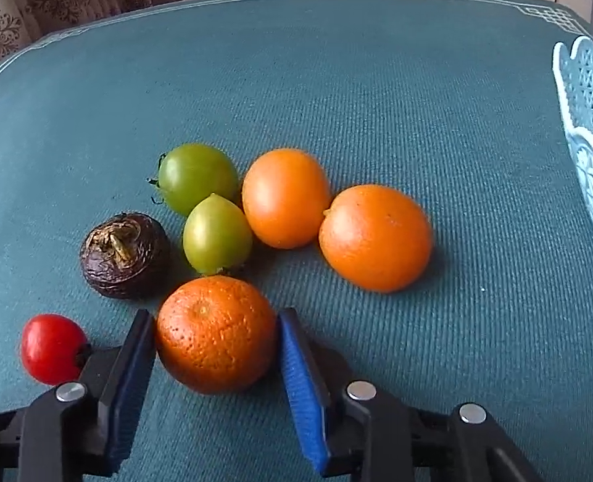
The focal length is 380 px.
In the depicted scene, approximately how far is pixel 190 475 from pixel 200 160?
12.4cm

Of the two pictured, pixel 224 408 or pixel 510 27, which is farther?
pixel 510 27

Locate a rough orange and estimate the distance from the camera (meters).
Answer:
[215, 334], 0.106 meters

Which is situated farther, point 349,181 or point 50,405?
point 349,181

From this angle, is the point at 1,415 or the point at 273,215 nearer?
the point at 1,415

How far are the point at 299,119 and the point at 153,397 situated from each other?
166 millimetres

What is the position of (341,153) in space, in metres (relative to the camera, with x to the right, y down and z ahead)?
(0.024, -0.045, 0.194)

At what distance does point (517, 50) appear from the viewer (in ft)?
0.859

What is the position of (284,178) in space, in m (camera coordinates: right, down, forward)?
(-0.004, -0.023, 0.140)

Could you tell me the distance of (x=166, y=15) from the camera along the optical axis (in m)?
0.374

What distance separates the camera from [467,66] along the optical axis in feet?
0.804

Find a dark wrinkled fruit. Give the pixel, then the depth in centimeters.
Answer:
(124, 255), 13.5 centimeters

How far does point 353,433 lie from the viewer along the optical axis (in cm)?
7.6

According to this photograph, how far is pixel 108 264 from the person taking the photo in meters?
0.136

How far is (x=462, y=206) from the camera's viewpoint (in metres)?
0.166

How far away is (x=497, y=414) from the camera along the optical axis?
0.110 meters

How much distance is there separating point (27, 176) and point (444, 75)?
0.298m

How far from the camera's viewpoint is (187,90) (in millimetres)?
247

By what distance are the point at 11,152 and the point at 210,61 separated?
17.6 centimetres
